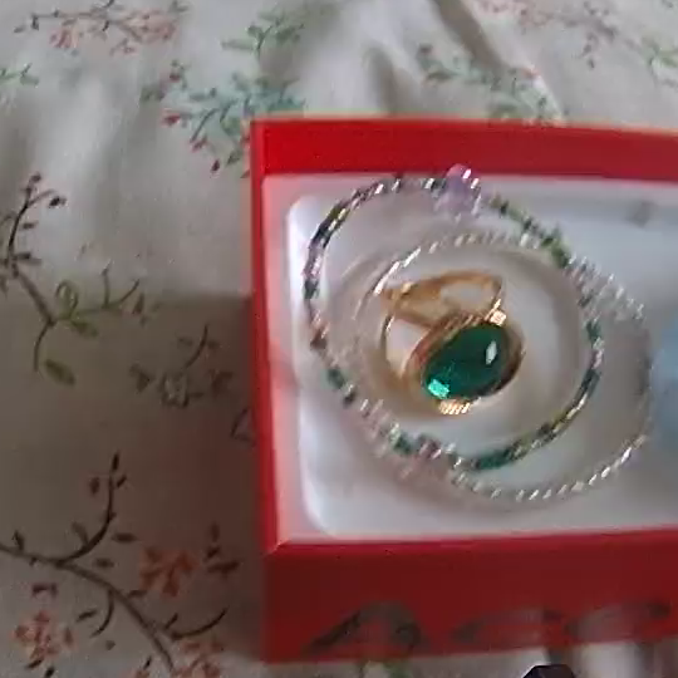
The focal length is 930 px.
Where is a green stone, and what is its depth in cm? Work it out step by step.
Pixel: (472, 364)
Edges: (421, 381), (512, 350)
Size in the image = √((512 − 421)² + (381 − 350)²) = 96 px
True size ≈ 1.8 cm
Depth = focal length × true size / size in the image = 930 × 1.8 / 96 = 17.4 cm
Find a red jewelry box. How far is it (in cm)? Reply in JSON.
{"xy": [570, 585], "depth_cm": 14.8}
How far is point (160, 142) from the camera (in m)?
0.24
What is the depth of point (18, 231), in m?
0.22
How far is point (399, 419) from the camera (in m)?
0.17
